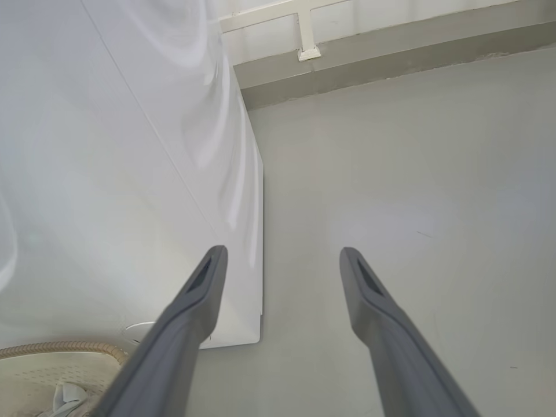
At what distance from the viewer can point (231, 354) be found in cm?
39.1

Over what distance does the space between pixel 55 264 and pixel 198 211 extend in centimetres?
12.0

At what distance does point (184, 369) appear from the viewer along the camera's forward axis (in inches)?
2.52

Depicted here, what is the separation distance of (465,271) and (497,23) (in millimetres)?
833

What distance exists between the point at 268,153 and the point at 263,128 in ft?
0.44

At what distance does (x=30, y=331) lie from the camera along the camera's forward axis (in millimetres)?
302

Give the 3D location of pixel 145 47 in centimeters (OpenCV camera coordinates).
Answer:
(-9.8, -12.0, 20.7)

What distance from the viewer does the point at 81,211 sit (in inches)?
7.21

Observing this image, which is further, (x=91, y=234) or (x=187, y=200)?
(x=187, y=200)

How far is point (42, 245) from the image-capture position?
205 millimetres

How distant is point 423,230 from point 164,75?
43.1 cm

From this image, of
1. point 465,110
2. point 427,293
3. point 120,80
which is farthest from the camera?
point 465,110

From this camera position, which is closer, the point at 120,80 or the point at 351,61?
the point at 120,80

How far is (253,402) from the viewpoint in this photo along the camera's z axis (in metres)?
0.34

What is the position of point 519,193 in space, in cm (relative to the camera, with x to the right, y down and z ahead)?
(40.9, -2.6, 47.0)

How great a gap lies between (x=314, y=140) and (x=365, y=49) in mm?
381

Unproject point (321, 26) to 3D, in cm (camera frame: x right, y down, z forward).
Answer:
(14.2, -59.0, 90.5)

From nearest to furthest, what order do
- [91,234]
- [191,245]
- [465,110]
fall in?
[91,234] → [191,245] → [465,110]

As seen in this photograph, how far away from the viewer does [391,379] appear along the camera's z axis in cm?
6.1

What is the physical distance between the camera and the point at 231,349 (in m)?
0.40

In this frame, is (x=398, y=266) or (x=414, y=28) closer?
(x=398, y=266)

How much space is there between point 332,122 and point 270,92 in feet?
0.77

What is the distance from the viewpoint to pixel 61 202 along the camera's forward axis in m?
0.18
